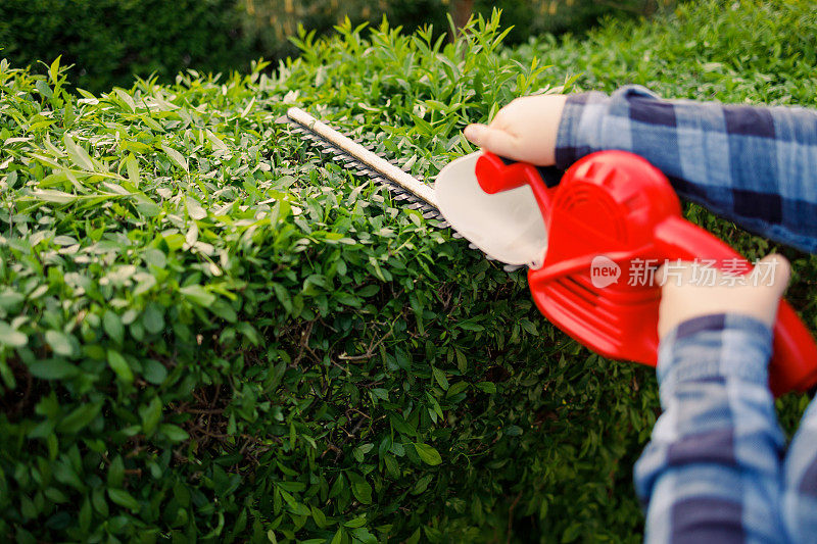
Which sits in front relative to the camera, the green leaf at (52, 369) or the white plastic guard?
It looks like the green leaf is nearer.
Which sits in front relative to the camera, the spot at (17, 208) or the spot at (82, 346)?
It looks like the spot at (82, 346) is nearer.
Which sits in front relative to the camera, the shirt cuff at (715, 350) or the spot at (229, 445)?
It looks like the shirt cuff at (715, 350) is nearer.
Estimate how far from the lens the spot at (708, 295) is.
Somewhere near 691 millimetres.
